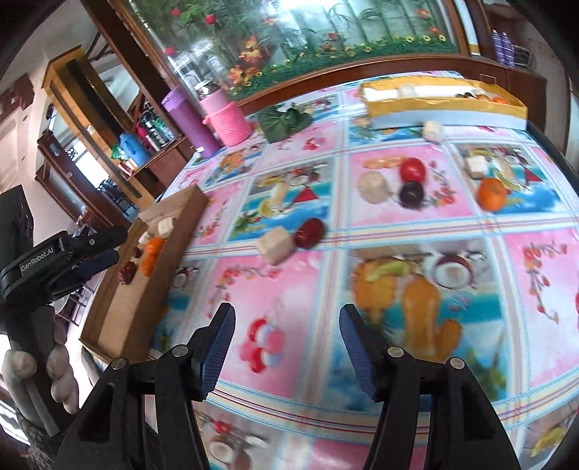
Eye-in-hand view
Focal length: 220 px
Query: Let me know the depth of the yellow box at (444, 102).
1. 0.098 meters
2. 0.050 meters
3. 0.193 meters
Result: 3.
Query: Camera distance of the red fruit at (412, 170)?
1. 0.319 meters
2. 0.176 meters
Result: 2.
Query: How much depth separates the red date at (309, 233) from the spot at (255, 240)?
1. 0.101 meters
2. 0.049 meters
Result: 2.
Query: Which is the closer of the two, the dark fruit at (411, 193) or the spot at (197, 229)?
1. the dark fruit at (411, 193)
2. the spot at (197, 229)
Result: 1.
Query: What is the true 3D distance from the dark fruit at (411, 193) to the red date at (309, 233)?
1. 0.031 meters
2. 0.055 meters
3. 0.098 meters
Result: 3.
Query: Which is at a greater distance from the camera, the pale cube at (275, 244) or the spot at (253, 137)?
1. the pale cube at (275, 244)
2. the spot at (253, 137)
Result: 2.
Query: I'd like the distance from the camera to the spot at (145, 252).
1. 0.095 meters
2. 0.355 meters
3. 0.184 meters
Result: 2.
Query: The spot at (376, 362) or the spot at (449, 181): which one is nearer the camera?
1. the spot at (376, 362)
2. the spot at (449, 181)
Result: 1.
